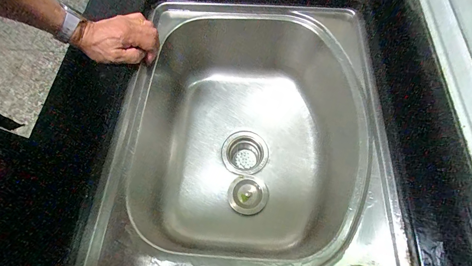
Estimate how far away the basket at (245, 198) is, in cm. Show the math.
Endpoints: (227, 195), (268, 195)
True size ≈ 9.0 cm
Size in the image = 268 − 227 = 41 px
Focal length ≈ 260 px
Distance = focal length × true size ÷ size in the image = 260 × 9.0 ÷ 41 = 57.1 cm
